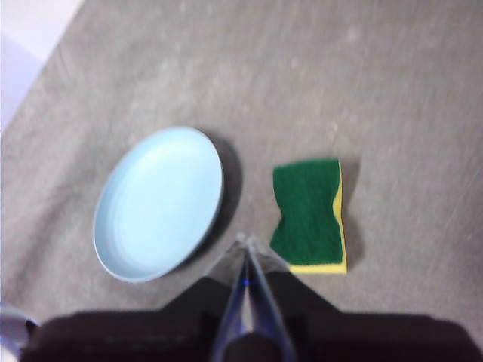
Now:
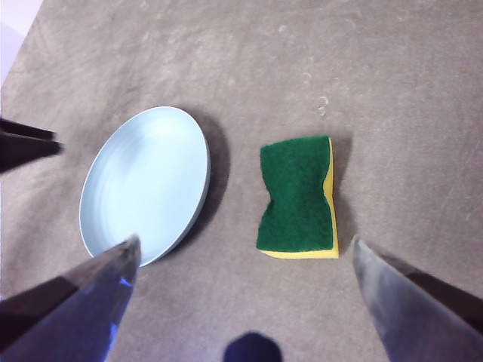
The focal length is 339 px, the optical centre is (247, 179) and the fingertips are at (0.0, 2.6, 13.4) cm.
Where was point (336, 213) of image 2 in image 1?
[345, 231]
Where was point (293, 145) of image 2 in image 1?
[305, 167]
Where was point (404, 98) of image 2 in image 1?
[409, 127]
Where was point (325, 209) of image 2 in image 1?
[335, 227]
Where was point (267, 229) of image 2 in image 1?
[279, 244]
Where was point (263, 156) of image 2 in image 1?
[275, 176]
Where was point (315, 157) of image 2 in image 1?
[325, 178]
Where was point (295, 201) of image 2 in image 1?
[306, 218]
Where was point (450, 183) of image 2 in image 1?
[453, 206]
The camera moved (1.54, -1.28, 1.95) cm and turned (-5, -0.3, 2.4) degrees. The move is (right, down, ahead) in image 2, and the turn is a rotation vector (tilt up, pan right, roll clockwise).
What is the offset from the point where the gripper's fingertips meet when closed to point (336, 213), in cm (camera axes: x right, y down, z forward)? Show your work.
Same point in image 1: (345, 231)
Lens distortion: small
Without the rotation = (345, 231) rotated by (5, 0.3, -2.4) degrees = (347, 197)
Shift in y = 197 - 213 = -16 px
Pixels from centre = 197 - 179 = 18 px
Depth = (focal length × move down - pixels from centre × move ahead) / shift = (339 × (-1.28) - 18 × 1.95) / (-16) = (-433.92 - 35.1) / (-16) = -469.02 / (-16) = 29.3 cm
Right of the camera = (x - centre x) × depth / focal length = (336 - 247) × 29.3 / 339 = 7.7 cm
Down from the camera = (y - centre y) × depth / focal length = (213 - 179) × 29.3 / 339 = 2.9 cm
From the fingertips = (right, down, depth) - fingertips = (7.7, 2.9, 29.3) - (0.0, 2.6, 13.4) = (7.7, 0.3, 15.9) cm
Is that point where the fingertips would close? no
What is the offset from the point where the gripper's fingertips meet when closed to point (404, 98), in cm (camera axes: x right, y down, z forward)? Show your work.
Same point in image 1: (409, 127)
Lens distortion: small
Without the rotation = (409, 127) rotated by (5, 0.3, -2.4) degrees = (411, 89)
Shift in y = 89 - 98 = -9 px, too small to triangulate
Depth ≈ 30.0 cm
Right of the camera = (x - centre x) × depth / focal length = (404 - 247) × 30.0 / 339 = 13.9 cm
Down from the camera = (y - centre y) × depth / focal length = (98 - 179) × 30.0 / 339 = -7.2 cm
From the fingertips = (right, down, depth) - fingertips = (13.9, -7.2, 30.0) - (0.0, 2.6, 13.4) = (13.9, -9.8, 16.6) cm
Is that point where the fingertips would close? no
